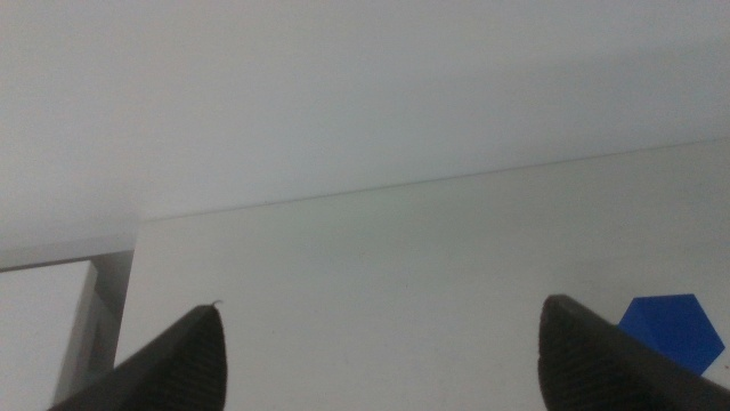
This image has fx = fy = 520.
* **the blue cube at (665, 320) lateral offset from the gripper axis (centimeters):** right by 23.4
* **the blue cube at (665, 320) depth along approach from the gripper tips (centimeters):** 25.0
